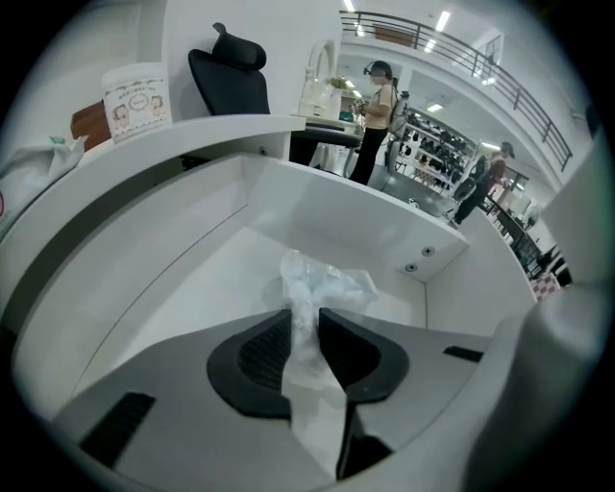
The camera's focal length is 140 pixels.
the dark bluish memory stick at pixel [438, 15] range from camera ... Dark bluish memory stick not visible.
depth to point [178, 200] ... 11.0cm.
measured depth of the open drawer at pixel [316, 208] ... 16.5cm.
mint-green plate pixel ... Not in this picture.
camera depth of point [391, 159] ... 127.4cm.
